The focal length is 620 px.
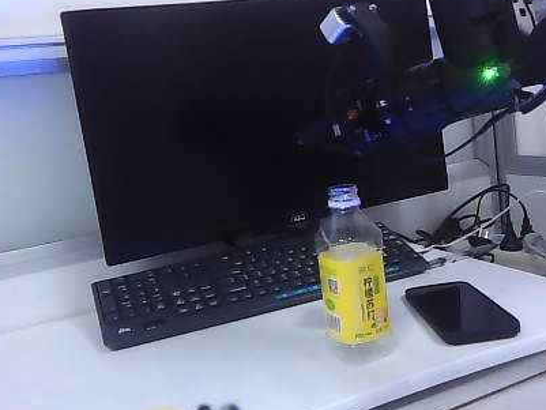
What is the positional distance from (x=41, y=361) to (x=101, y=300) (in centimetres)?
11.2

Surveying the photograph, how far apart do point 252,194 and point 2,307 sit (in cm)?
37.8

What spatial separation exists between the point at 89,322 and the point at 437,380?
488mm

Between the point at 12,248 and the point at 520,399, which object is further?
the point at 12,248

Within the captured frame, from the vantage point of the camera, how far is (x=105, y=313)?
2.610 feet

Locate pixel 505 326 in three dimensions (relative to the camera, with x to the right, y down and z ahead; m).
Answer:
(0.239, 0.124, 0.641)

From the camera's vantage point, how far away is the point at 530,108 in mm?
481

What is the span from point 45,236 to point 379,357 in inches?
20.56

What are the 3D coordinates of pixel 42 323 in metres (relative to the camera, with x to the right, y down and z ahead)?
(-0.322, 0.165, 0.883)

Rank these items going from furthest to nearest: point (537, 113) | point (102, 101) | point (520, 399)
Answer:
point (537, 113), point (102, 101), point (520, 399)

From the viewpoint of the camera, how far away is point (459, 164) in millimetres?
1193

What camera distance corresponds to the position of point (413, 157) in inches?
38.66

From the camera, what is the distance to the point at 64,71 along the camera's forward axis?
88.3 centimetres

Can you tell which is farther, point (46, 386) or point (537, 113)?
point (537, 113)

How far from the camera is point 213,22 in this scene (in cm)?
83.8

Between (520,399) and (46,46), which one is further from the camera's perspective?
(46,46)

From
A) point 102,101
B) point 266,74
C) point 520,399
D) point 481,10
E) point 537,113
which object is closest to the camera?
point 481,10

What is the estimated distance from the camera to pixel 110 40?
0.794 metres

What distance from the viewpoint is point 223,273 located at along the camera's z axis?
2.834ft

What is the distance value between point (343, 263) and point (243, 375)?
0.153 metres

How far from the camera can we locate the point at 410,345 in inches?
25.61

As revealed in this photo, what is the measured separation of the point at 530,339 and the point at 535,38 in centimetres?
32.0

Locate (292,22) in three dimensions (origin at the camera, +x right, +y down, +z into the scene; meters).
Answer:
(0.027, -0.263, 0.878)
